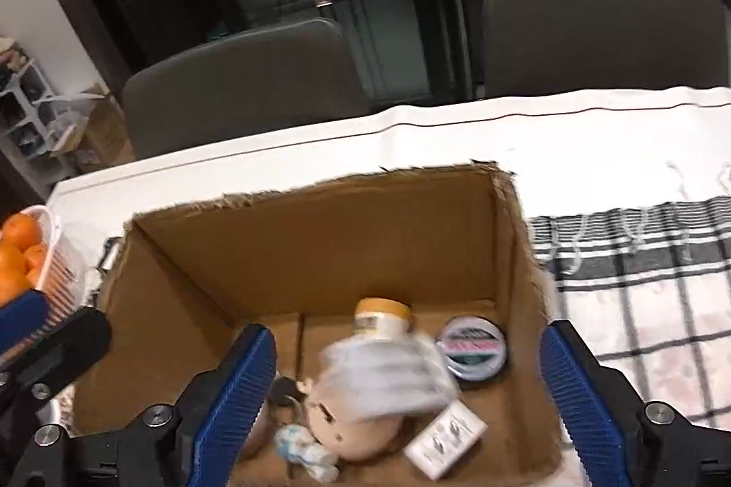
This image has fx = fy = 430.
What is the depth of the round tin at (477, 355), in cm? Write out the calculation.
Physical size ≈ 4.7 cm
Edges: (460, 316), (488, 380)
Apparent size = √((488 - 460)² + (380 - 316)²) = 70 px
Depth = focal length · physical size / apparent size = 430 · 4.7 / 70 = 28.9 cm
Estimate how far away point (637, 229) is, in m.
0.337
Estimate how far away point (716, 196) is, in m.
0.338
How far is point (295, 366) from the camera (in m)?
0.306
